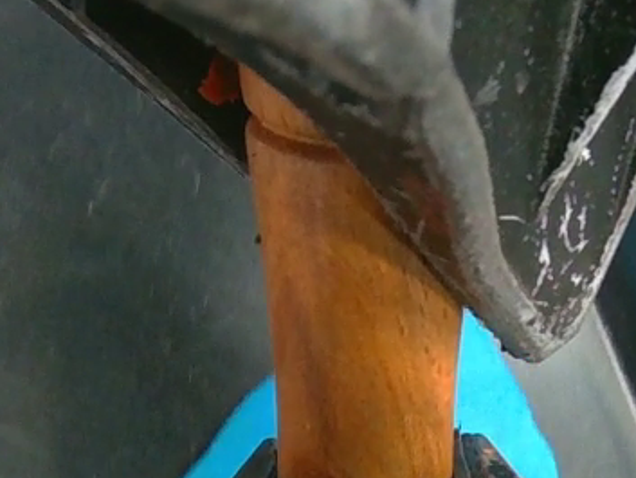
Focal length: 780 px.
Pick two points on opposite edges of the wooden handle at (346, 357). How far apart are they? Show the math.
Actual size: about 2.5 cm
Opposite edges: (274, 363), (457, 348)
Apparent size = sqrt((457 - 274)^2 + (363 - 348)^2) = 184 px
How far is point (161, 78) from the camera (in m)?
0.090
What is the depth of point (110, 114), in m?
0.194
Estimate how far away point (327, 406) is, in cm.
10.4
